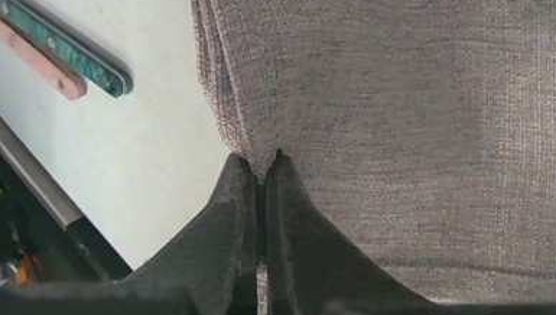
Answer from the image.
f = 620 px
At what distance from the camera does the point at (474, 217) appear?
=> about 0.183 m
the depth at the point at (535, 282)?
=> about 0.181 m
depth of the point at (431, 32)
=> about 0.167 m
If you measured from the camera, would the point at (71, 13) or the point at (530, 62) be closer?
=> the point at (530, 62)
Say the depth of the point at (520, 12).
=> about 0.155 m
